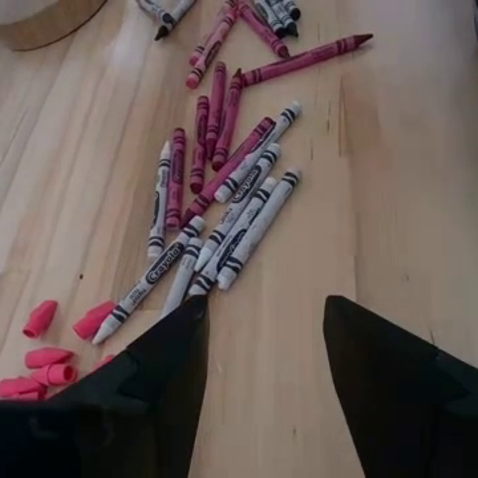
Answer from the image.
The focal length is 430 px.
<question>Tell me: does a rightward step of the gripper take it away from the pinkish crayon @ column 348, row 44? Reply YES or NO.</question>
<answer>NO</answer>
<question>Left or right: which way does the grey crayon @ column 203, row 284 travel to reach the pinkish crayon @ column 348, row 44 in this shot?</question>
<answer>right</answer>
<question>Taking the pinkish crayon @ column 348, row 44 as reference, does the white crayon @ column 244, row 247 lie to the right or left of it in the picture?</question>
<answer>left</answer>
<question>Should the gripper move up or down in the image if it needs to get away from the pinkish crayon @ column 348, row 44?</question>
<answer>down</answer>
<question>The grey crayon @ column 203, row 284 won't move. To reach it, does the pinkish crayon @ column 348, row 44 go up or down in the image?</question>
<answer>down</answer>
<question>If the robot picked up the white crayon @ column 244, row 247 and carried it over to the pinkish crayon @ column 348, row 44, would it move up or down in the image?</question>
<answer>up</answer>
